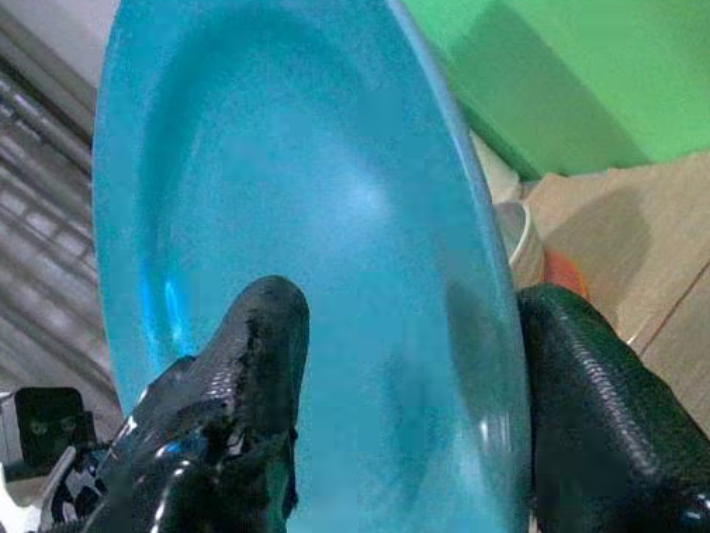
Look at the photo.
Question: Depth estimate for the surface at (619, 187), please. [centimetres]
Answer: The depth is 46.7 centimetres.

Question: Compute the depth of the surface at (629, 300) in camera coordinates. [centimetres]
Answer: 36.6 centimetres or so.

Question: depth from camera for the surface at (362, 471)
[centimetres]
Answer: Approximately 15.0 centimetres.

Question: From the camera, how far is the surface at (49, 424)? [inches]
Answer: It's roughly 11.7 inches from the lens.

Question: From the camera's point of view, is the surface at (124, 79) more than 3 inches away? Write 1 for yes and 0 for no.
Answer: 1

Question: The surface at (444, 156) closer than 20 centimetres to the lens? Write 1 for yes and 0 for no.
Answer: 1

